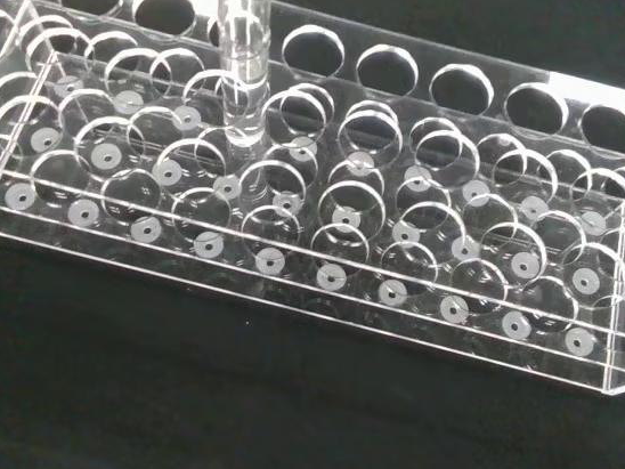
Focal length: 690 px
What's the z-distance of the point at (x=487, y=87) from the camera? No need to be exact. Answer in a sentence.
The depth is 9 inches.
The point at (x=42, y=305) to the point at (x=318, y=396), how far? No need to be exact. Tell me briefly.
roughly 4 inches
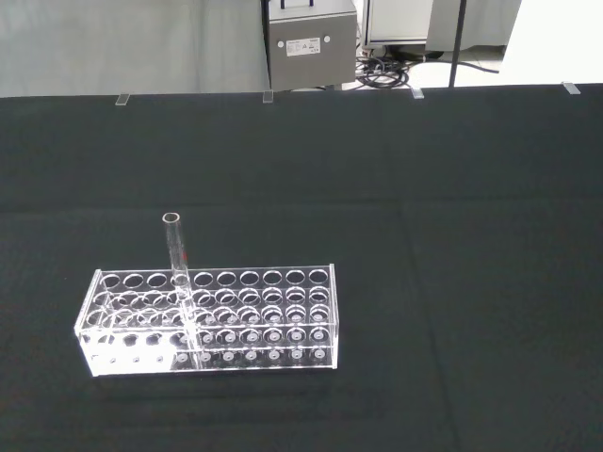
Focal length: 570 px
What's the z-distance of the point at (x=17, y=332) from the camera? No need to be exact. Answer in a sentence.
The depth is 25 inches.
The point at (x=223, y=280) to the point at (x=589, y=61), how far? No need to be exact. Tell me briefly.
roughly 51 inches
